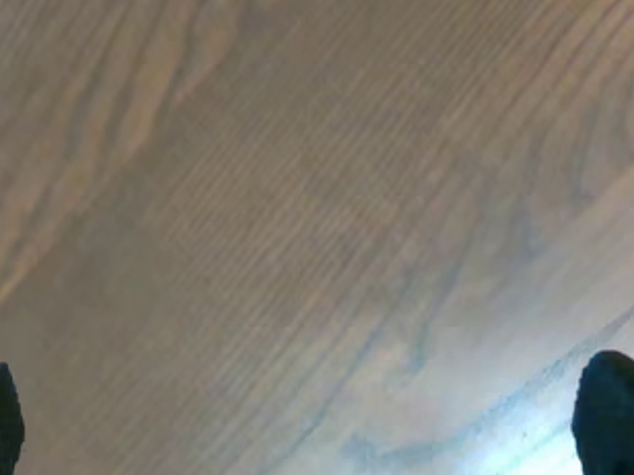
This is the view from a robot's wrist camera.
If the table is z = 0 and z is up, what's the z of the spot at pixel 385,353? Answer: 0.0cm
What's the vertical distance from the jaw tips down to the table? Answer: 23.7cm
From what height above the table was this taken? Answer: 33.0cm
